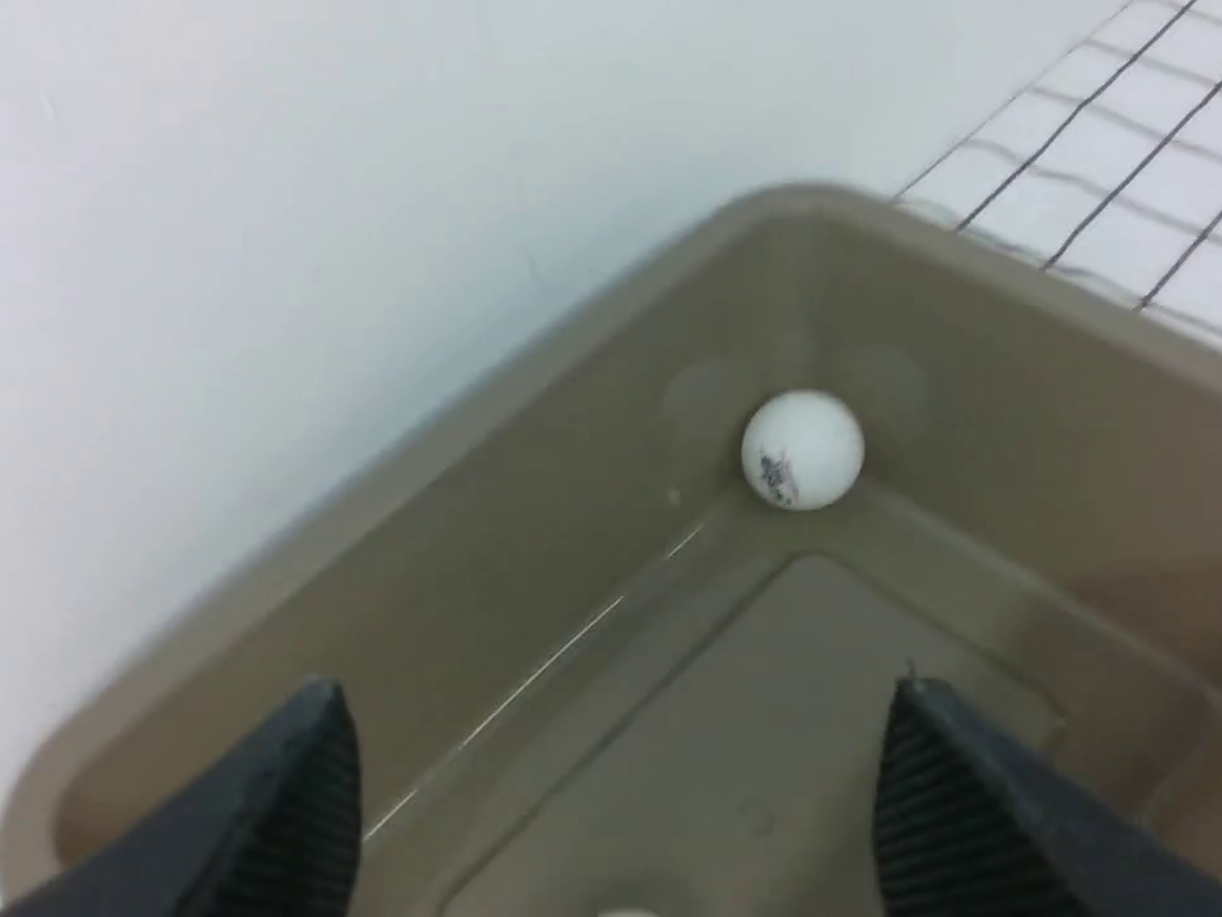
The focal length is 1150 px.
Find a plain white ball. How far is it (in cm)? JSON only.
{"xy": [800, 443], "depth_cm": 37.7}
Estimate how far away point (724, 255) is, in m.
0.358
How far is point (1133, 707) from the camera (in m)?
0.343
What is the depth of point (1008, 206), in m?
0.497
